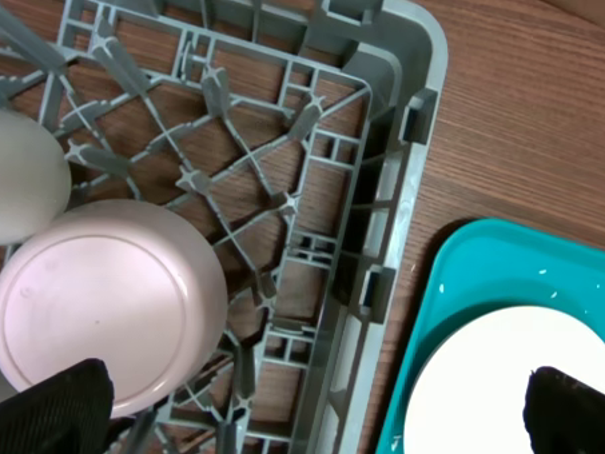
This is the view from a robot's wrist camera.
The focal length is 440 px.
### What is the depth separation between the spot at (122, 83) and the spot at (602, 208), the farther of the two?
My estimate is 95 millimetres.

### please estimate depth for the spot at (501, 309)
It's roughly 337 millimetres from the lens.

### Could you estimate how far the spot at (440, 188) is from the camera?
Depth: 332 millimetres.

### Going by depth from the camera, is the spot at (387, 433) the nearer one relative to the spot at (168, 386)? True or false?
False.

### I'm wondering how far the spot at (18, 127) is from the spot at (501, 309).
Just about 340 millimetres.

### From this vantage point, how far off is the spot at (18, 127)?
The depth is 217 millimetres.

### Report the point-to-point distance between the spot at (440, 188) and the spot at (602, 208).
148 millimetres or so.

